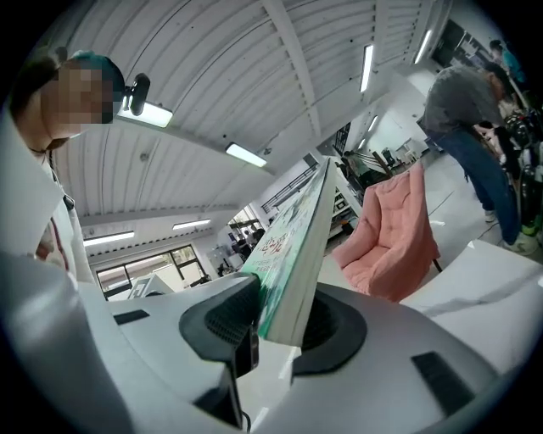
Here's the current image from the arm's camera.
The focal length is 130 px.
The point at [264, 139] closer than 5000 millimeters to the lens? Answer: Yes
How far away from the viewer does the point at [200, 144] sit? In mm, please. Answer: 1611 millimeters or so.
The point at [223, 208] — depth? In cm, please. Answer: Close to 436.3 centimeters.
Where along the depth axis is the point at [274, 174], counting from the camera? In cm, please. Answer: Roughly 430.0 centimeters from the viewpoint.
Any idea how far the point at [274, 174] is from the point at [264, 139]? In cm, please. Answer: approx 168.8 centimeters
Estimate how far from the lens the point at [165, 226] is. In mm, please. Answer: I'd estimate 3190 millimeters.
